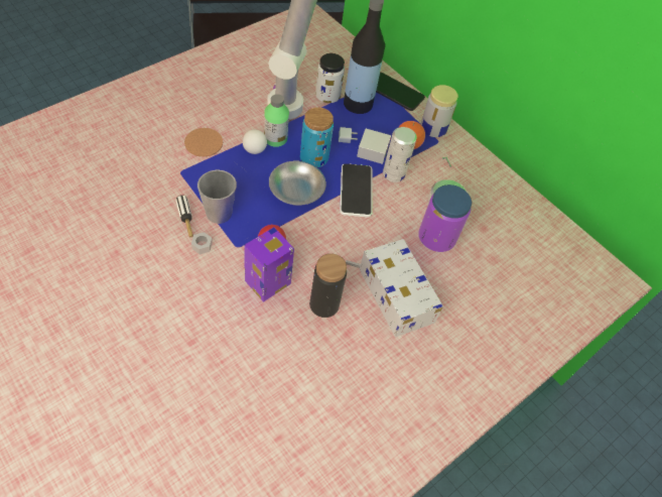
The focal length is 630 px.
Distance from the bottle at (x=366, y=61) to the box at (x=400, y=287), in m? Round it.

0.6 meters

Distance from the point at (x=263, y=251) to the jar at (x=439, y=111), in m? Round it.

0.6 meters

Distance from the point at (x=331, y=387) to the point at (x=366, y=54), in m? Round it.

0.7 meters

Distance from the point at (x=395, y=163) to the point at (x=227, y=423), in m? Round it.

0.7 meters

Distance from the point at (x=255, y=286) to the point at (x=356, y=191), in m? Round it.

0.3 meters

